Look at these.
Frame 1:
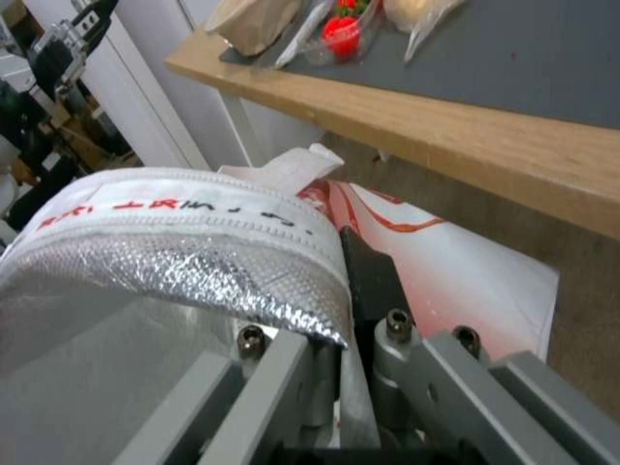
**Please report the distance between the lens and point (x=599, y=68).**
I'd estimate 188 mm.

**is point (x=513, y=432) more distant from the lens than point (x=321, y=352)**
No

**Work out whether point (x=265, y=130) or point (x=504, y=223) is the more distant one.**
Point (x=265, y=130), I'd say.

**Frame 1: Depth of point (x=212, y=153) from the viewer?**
The depth is 1460 mm.

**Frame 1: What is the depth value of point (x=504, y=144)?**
Its depth is about 189 mm.

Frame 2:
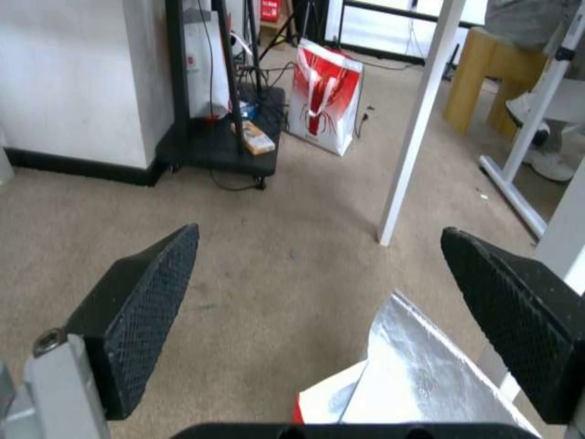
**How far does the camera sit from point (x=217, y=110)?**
Close to 1144 mm.

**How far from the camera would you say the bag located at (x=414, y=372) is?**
The bag located at (x=414, y=372) sits about 398 mm away.

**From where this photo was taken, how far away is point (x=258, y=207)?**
I'd estimate 1018 mm.

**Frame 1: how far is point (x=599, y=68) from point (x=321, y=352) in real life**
Looks like 222 mm.

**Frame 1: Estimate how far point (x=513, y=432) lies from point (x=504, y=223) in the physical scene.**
It's about 1090 mm.

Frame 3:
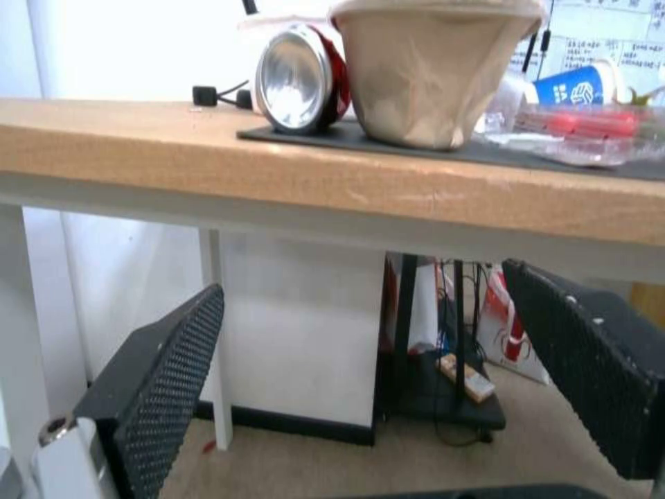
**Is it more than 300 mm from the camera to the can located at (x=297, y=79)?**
No

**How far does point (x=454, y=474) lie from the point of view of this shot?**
966 mm from the camera.

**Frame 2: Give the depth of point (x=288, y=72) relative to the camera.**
2023 mm or so.

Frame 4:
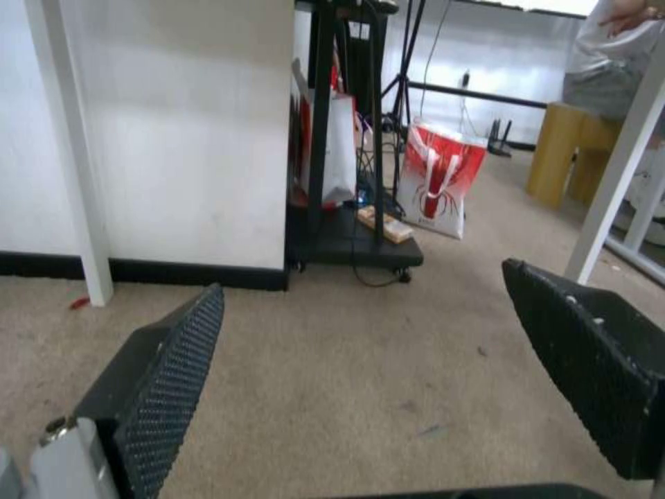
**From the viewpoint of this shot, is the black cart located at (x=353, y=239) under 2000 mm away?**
Yes

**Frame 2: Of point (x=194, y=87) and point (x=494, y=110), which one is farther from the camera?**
Point (x=494, y=110) is farther.

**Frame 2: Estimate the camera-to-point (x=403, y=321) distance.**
Approximately 395 mm.

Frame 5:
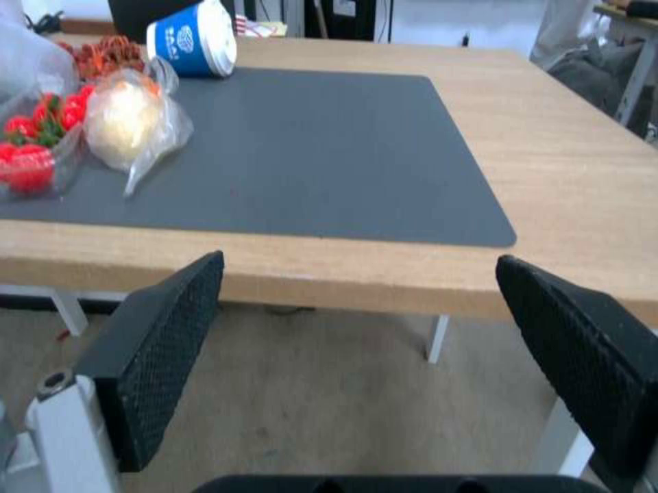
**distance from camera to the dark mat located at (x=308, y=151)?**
The dark mat located at (x=308, y=151) sits about 350 mm away.

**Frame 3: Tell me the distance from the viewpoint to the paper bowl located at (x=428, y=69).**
Roughly 191 mm from the viewpoint.

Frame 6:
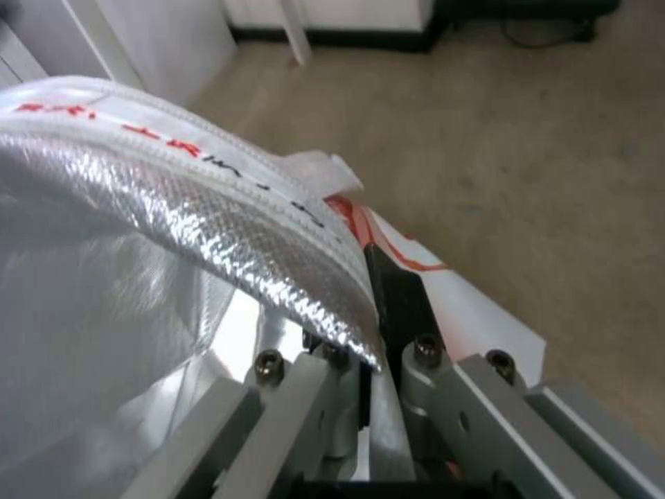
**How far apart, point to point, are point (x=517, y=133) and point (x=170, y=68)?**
Around 1211 mm.

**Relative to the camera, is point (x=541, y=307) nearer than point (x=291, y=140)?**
Yes

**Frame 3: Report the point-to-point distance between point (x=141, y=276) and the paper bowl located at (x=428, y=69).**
Around 986 mm.

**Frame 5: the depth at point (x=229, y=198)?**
About 288 mm from the camera.

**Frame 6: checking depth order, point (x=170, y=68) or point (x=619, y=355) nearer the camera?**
It looks like point (x=619, y=355) is nearer.

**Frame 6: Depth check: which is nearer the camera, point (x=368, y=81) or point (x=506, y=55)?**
The closer one is point (x=506, y=55).

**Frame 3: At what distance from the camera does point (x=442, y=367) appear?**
I'd say 1220 mm.

